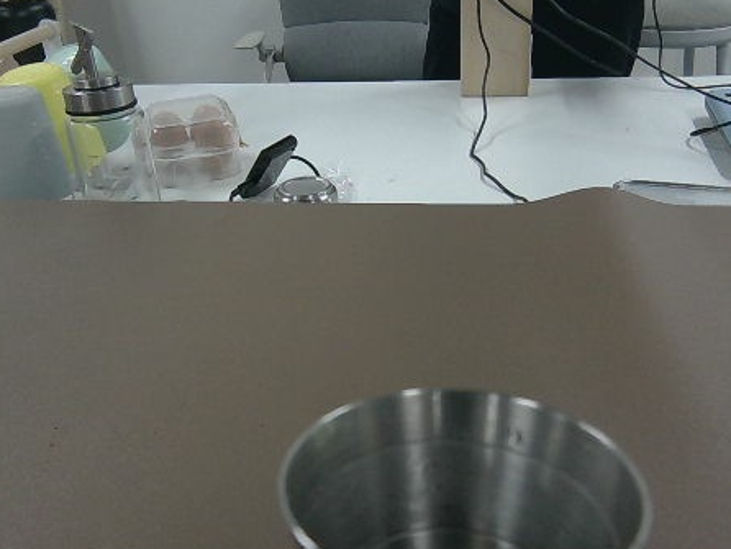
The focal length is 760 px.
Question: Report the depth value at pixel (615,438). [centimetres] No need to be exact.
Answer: 30

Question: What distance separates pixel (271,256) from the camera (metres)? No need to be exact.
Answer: 0.45

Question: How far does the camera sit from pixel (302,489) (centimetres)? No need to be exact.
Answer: 20

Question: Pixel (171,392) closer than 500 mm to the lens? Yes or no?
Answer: Yes

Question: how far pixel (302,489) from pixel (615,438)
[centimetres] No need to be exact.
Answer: 15

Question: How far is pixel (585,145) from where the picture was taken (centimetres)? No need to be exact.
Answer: 87

